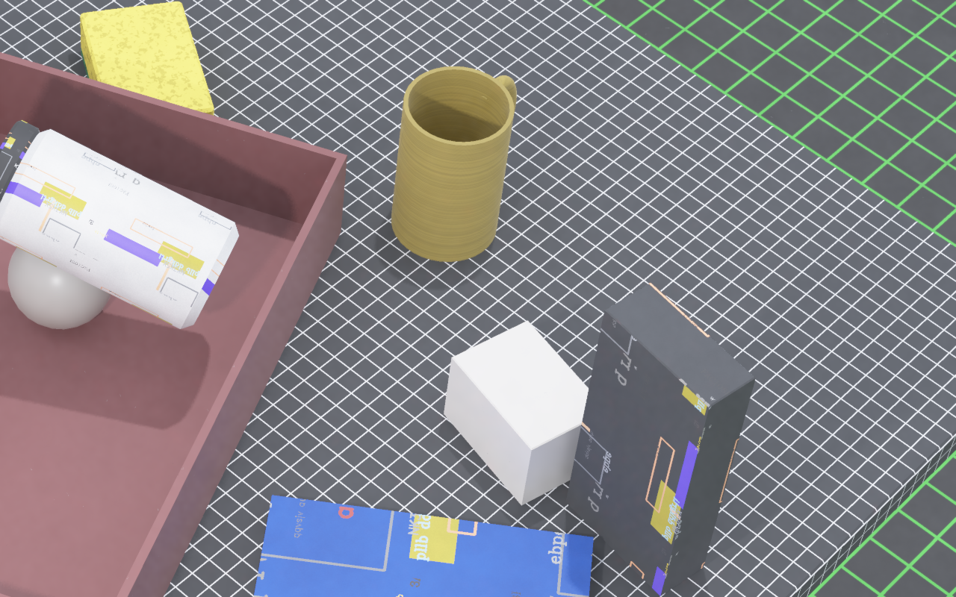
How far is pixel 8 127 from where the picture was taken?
1804mm

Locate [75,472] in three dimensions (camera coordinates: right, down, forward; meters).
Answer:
(-0.247, 0.107, 1.631)

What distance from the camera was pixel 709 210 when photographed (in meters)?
1.831

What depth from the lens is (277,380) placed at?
169.7cm

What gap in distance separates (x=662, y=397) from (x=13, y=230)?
0.409 metres

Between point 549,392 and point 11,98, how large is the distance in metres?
0.430

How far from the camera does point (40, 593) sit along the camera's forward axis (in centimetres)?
157.1

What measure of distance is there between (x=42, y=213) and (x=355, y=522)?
0.870 ft

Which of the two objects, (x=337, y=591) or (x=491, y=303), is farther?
(x=491, y=303)

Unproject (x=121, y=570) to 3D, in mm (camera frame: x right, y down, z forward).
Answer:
(-213, 162, 1587)

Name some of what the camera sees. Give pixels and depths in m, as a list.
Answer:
- jar (110,224): 1.600 m
- box (518,410): 1.626 m

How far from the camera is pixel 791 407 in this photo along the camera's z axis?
1.723 m

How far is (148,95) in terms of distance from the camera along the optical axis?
1.798 metres

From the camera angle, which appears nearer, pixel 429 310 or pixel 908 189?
pixel 429 310

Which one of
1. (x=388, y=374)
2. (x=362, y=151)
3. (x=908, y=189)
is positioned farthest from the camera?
(x=908, y=189)

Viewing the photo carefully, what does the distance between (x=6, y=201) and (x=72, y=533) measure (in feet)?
0.668

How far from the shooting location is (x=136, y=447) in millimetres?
1648

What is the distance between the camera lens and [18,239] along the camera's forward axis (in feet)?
5.291
